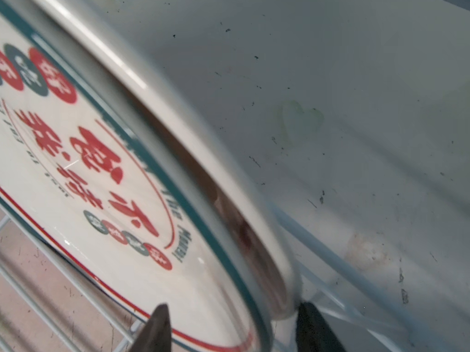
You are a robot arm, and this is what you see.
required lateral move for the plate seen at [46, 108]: left
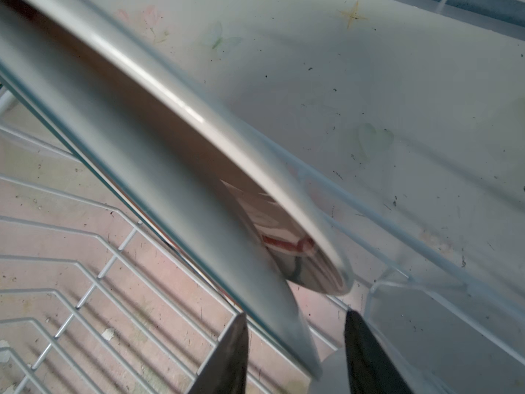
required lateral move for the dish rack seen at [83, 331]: left
